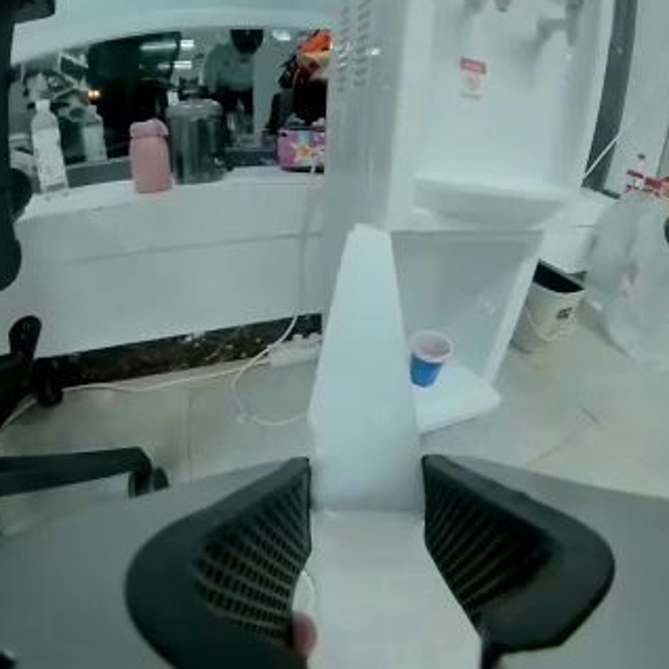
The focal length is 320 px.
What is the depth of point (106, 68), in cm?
61.8
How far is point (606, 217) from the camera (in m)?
0.952
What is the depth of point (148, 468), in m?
0.386
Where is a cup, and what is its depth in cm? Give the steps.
Position in the image: (430, 350)
Opposite edges: (430, 331), (430, 386)
Size in pixels = 386 - 331 = 55 px
Actual size ≈ 9.8 cm
Distance = focal length * actual size / size in pixels = 320 * 9.8 / 55 = 57.0 cm
